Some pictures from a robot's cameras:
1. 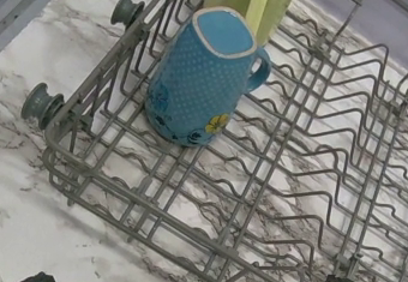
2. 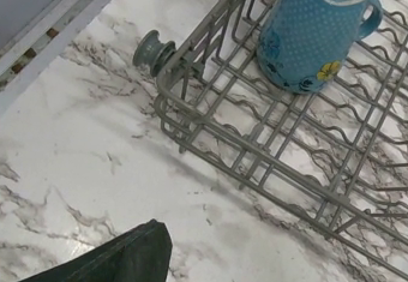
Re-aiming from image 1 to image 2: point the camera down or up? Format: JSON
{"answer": "down"}
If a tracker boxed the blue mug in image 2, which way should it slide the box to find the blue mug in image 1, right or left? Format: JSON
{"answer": "left"}
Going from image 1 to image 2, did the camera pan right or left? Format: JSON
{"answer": "left"}
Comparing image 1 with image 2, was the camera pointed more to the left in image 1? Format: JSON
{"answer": "no"}
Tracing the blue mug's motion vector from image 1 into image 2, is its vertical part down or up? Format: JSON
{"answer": "up"}
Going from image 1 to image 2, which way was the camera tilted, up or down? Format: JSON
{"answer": "down"}
